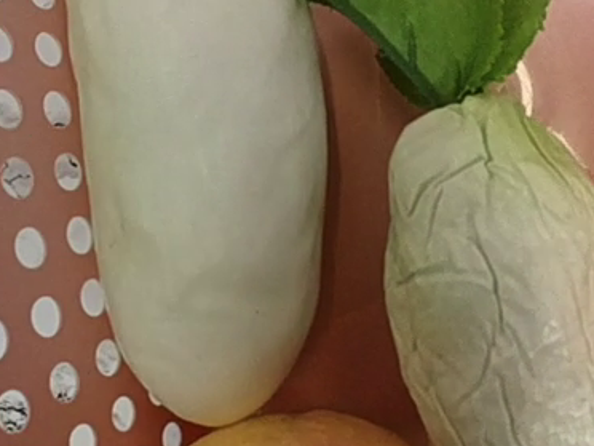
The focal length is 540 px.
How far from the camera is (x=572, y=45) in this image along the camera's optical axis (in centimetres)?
11.3

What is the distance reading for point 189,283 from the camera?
0.096 metres

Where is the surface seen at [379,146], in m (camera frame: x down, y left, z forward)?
(-0.019, -0.020, 0.130)

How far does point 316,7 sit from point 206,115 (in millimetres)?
54

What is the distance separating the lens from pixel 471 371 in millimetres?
84

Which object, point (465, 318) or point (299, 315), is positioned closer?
point (465, 318)

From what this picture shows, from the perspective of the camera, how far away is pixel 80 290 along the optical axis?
0.374 feet

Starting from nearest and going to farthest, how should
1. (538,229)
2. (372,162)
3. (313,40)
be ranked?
(538,229)
(313,40)
(372,162)

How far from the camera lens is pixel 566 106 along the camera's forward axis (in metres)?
0.116

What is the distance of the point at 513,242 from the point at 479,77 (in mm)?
28

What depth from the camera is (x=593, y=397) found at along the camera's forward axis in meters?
0.079

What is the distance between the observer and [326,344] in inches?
5.54

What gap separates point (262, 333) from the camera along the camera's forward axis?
0.331 feet

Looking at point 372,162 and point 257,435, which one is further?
point 372,162

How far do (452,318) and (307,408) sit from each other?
0.241 ft

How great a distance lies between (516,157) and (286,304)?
0.164 feet

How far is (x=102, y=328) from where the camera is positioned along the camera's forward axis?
0.118 m

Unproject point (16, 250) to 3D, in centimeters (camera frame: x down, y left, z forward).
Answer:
(0.5, 5.7, 9.9)

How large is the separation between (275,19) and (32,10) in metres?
0.060

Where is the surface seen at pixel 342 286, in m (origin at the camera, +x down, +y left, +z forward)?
(0.016, -0.012, 0.137)

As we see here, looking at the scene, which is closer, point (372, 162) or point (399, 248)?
point (399, 248)

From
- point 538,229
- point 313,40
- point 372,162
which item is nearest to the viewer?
point 538,229
